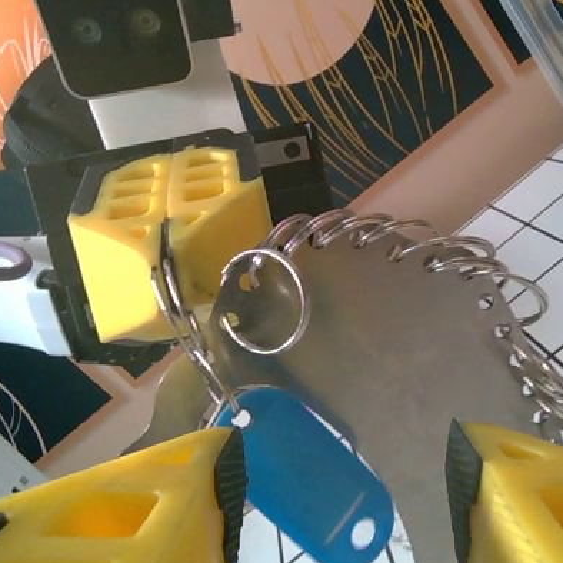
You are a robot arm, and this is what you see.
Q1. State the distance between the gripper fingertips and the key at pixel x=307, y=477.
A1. Approx. 43 mm

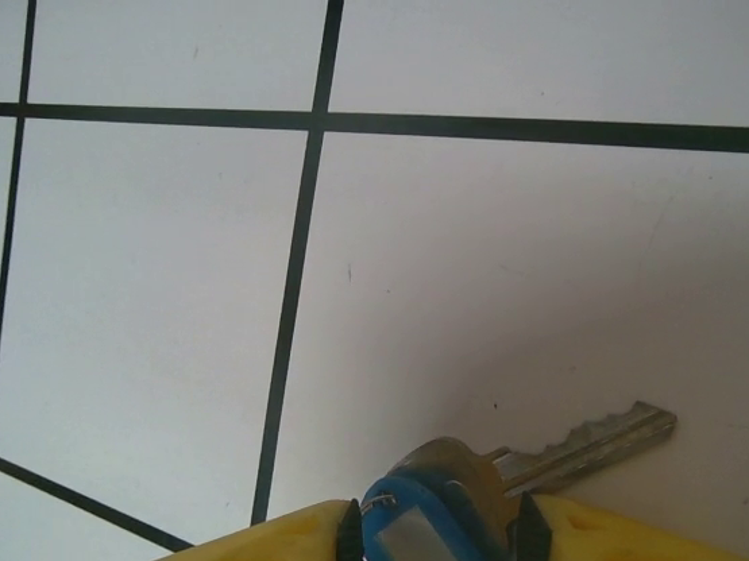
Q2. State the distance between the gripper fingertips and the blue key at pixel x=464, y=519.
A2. Approx. 7 mm

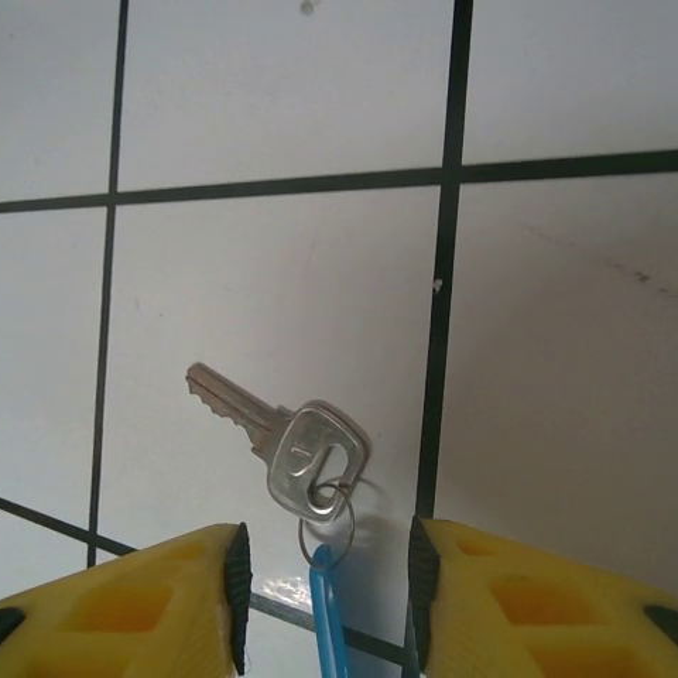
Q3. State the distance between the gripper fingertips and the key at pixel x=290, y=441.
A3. Approx. 39 mm

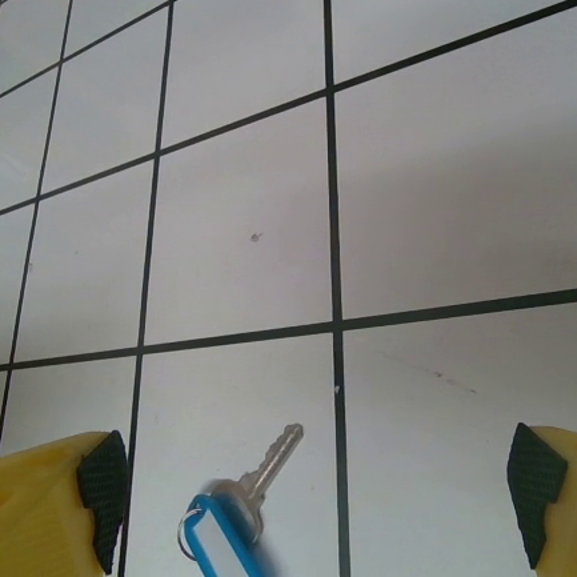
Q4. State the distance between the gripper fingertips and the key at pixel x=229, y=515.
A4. Approx. 111 mm

